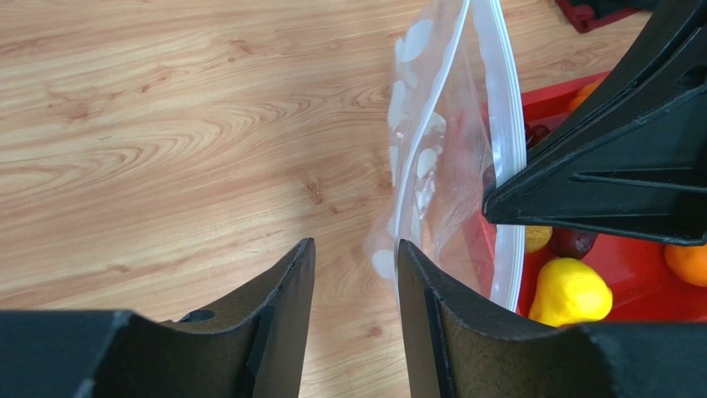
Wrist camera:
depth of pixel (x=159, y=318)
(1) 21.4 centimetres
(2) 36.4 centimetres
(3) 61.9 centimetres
(2) 36.4 centimetres
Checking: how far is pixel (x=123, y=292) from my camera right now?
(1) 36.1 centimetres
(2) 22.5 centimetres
(1) 36.1 centimetres
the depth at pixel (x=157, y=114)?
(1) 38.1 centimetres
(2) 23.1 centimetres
(1) 38.1 centimetres
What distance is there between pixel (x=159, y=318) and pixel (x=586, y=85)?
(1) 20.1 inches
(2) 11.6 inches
(1) 20.1 inches
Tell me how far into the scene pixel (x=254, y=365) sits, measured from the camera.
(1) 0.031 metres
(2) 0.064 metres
(2) 0.064 metres
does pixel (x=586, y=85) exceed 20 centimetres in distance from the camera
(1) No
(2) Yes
(2) Yes
